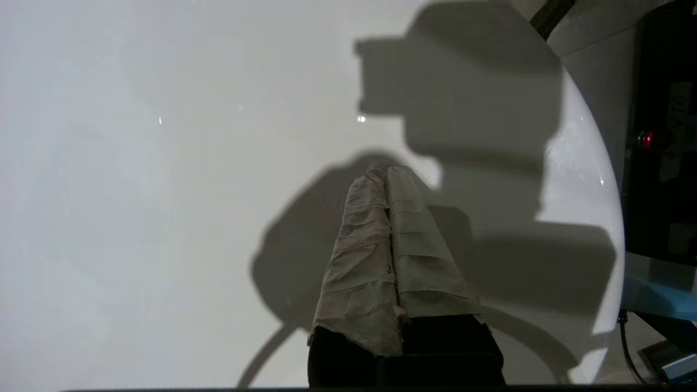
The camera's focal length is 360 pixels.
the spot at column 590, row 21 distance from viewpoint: 14.3 inches.
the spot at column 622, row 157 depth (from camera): 15.7 inches.
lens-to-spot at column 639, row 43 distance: 14.2 inches.
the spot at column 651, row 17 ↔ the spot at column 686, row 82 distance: 3.0 inches.
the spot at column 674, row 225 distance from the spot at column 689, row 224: 0.5 inches.
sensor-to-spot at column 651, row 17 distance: 13.9 inches.
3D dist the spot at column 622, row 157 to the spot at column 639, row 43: 4.7 inches.
